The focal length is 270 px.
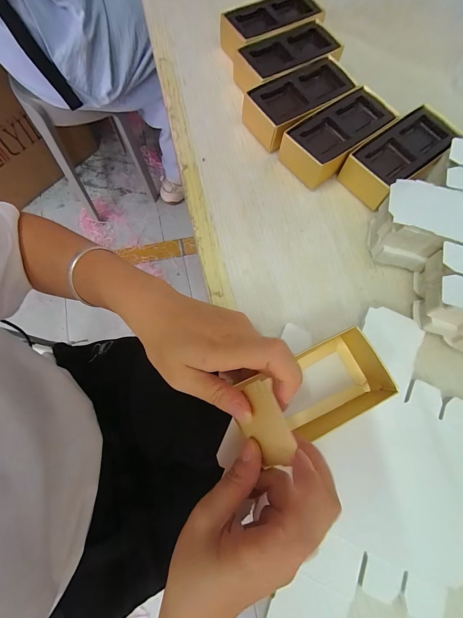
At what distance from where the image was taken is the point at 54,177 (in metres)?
1.051

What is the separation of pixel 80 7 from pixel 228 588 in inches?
34.59

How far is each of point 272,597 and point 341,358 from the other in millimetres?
176

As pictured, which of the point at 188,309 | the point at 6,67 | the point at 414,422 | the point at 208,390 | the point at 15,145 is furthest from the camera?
the point at 15,145

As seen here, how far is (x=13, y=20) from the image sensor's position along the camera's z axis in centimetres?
52.0

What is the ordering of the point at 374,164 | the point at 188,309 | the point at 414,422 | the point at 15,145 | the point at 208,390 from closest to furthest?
the point at 208,390
the point at 188,309
the point at 414,422
the point at 374,164
the point at 15,145

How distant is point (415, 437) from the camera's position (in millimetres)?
223

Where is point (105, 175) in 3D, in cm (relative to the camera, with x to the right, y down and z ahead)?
(-53.5, -56.3, 115.6)

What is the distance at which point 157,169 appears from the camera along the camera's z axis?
46.36 inches

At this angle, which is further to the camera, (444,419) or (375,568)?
(444,419)

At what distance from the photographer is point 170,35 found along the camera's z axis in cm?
36.8

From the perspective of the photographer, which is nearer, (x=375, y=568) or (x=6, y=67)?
(x=375, y=568)

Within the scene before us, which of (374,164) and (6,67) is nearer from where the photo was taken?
(374,164)

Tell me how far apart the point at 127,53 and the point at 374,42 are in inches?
21.29

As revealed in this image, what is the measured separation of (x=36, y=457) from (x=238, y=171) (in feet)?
1.111

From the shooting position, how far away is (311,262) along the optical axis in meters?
0.274

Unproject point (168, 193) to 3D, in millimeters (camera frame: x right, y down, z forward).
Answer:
(-255, -455, 1094)

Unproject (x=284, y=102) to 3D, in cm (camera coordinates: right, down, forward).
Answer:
(5.7, -22.5, 30.8)

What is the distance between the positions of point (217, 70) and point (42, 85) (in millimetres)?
520

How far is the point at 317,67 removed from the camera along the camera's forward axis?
0.312m

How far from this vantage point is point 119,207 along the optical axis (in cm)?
114.5

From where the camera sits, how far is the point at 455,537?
0.662 feet

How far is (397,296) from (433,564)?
209 mm
